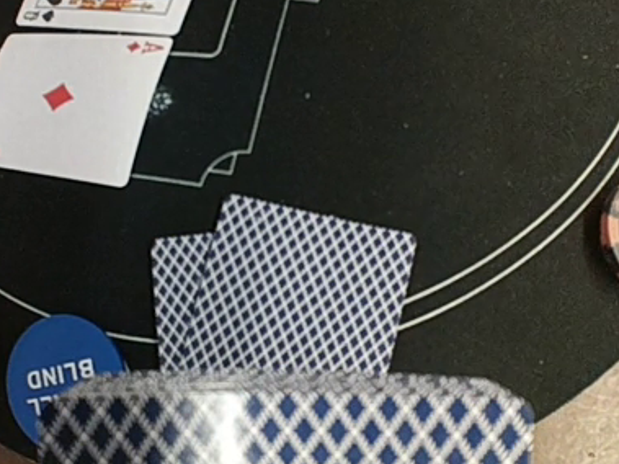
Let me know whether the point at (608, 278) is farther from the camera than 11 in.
no
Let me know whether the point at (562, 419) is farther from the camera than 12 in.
no
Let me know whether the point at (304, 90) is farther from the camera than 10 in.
no
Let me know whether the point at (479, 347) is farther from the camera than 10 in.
no
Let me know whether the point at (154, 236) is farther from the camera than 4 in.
yes
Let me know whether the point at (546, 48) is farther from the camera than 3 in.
yes
